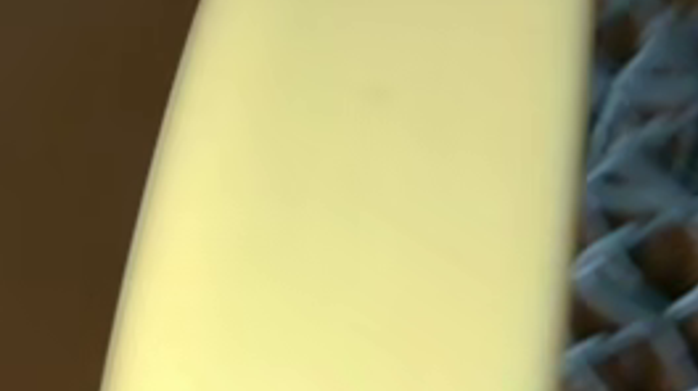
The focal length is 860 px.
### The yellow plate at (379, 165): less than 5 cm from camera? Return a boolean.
false

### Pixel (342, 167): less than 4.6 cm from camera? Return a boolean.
false

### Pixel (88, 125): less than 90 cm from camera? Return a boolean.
true

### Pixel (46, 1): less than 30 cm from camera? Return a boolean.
false

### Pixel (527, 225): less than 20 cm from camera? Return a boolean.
true

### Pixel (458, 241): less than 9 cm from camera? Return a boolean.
true

